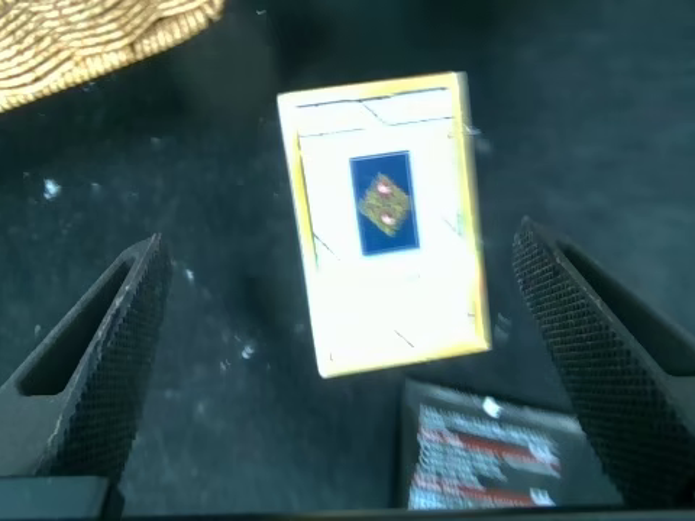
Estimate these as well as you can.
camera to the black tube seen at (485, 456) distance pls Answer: 7.2 in.
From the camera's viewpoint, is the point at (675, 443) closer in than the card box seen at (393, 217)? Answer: Yep.
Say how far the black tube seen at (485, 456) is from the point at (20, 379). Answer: 6.4 in.
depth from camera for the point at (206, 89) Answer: 6.2 in.
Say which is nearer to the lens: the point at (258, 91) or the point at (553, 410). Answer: The point at (258, 91).
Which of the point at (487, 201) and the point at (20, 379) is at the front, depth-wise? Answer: The point at (20, 379).
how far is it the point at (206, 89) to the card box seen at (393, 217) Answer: 3.1 in.
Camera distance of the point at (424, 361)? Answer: 7.3 in.
